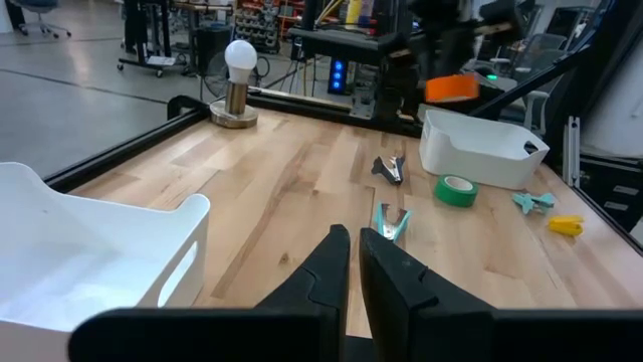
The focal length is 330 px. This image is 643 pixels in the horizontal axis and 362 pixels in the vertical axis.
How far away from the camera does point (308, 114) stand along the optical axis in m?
0.760

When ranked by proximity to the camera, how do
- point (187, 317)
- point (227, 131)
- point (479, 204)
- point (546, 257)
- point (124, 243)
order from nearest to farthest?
point (187, 317), point (124, 243), point (546, 257), point (479, 204), point (227, 131)

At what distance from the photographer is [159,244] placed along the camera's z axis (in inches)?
12.58

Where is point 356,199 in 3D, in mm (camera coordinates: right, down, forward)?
(46, 22, 467)

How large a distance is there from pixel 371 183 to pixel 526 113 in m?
0.569

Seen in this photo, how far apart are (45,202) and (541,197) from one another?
0.664m

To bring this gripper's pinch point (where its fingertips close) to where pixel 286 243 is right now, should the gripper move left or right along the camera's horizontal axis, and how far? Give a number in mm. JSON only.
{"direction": "left", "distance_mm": 54}

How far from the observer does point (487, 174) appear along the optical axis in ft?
1.908

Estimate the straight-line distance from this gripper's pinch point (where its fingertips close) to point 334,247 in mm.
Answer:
23

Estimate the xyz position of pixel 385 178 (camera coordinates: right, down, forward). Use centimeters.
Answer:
(10.0, -0.9, 53.7)

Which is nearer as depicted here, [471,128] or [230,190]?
[230,190]

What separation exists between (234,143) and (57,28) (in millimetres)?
4711

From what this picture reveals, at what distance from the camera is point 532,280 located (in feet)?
1.246

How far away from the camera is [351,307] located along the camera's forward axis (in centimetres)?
31.9

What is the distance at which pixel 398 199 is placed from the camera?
19.00 inches

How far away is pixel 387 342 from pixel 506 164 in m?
0.582

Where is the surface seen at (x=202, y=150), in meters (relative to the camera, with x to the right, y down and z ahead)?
(-0.200, -0.056, 0.532)

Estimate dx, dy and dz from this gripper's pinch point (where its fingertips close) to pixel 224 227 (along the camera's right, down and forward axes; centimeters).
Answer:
(-12.8, 3.2, 27.4)

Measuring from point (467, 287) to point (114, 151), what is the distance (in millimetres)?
501

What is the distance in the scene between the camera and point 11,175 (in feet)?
0.912

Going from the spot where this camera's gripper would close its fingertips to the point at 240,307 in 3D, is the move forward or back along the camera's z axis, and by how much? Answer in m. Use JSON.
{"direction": "forward", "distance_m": 0.190}

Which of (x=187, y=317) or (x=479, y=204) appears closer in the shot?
(x=187, y=317)

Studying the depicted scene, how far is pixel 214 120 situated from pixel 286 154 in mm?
193

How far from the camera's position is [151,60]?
329.5 centimetres

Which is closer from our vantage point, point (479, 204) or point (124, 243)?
point (124, 243)

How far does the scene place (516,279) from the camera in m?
0.378

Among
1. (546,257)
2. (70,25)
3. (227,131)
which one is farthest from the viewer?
(70,25)
